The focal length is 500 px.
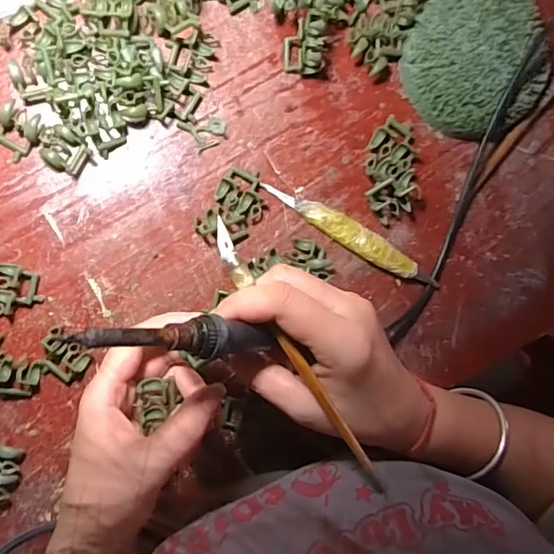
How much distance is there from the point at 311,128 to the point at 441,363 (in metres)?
0.21

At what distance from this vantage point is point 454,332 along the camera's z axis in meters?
0.40

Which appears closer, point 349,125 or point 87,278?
point 87,278

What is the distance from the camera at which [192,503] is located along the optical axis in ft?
1.16

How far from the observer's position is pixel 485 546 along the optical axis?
9.59 inches

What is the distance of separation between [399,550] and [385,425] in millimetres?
61

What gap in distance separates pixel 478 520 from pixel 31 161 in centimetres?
34.2

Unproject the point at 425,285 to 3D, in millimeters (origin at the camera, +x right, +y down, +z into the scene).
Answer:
(111, 7, 392)

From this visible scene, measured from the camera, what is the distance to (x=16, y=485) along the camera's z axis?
32.3 centimetres

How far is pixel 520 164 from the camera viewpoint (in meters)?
0.41

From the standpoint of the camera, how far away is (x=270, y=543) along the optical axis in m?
0.26

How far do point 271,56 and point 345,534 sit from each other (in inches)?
12.28

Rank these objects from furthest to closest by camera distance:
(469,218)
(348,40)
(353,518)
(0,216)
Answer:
(469,218)
(348,40)
(0,216)
(353,518)

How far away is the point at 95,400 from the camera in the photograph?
0.886ft

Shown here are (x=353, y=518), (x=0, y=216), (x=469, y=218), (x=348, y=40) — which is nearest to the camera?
(x=353, y=518)

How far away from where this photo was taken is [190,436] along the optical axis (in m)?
0.26

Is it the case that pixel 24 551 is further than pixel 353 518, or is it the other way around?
pixel 24 551

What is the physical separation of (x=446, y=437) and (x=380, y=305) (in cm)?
11.1

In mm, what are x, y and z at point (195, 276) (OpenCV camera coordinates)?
(-59, 0, 350)

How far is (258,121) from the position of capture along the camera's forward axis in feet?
1.18

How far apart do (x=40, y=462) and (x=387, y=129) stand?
0.34 m

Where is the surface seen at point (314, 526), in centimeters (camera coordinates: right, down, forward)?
(2.0, 13.7, 26.9)

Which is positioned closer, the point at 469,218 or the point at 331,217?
the point at 331,217
